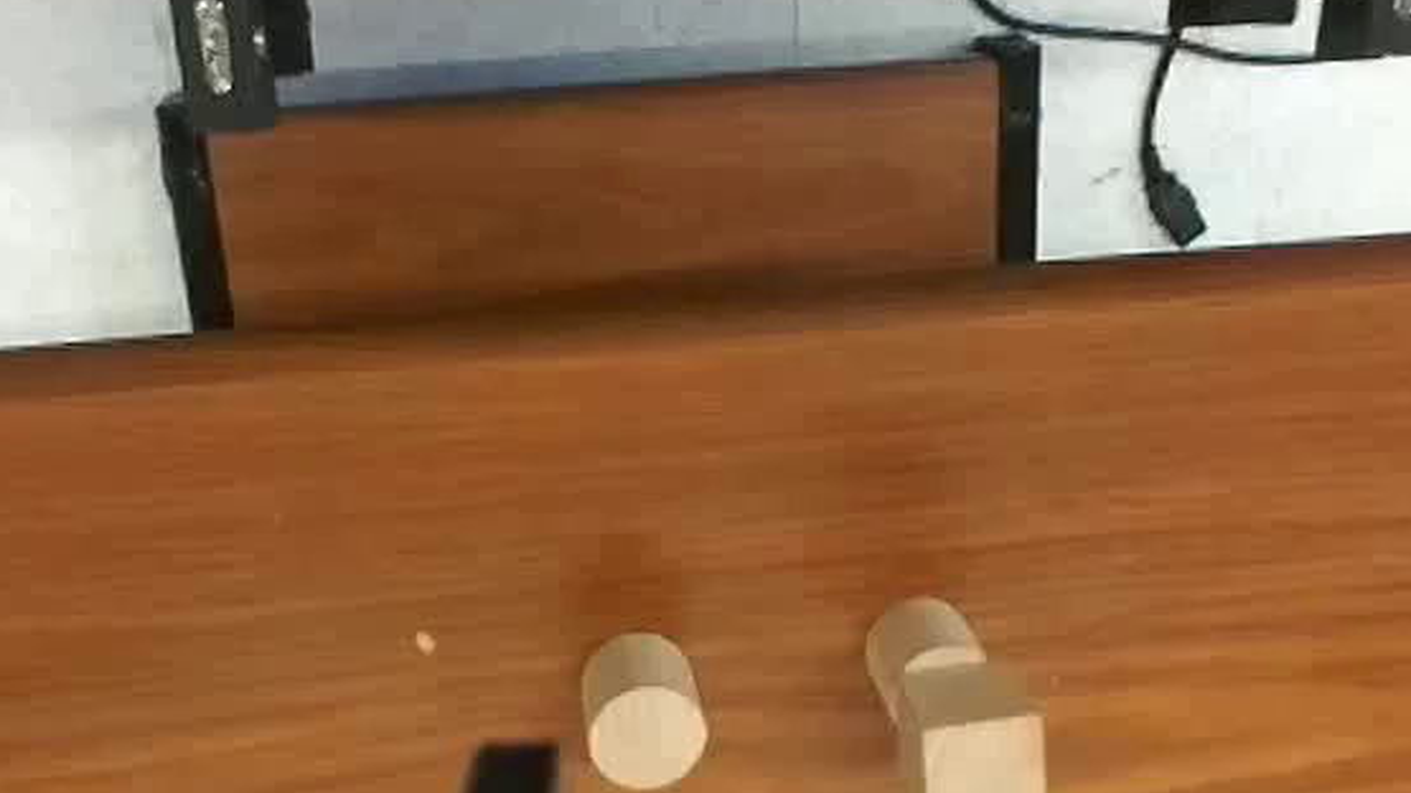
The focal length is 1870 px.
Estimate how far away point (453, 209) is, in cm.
102.5
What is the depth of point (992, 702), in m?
0.44
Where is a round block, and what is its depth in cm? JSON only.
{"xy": [644, 712], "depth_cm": 45.7}
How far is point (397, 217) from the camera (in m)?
1.02
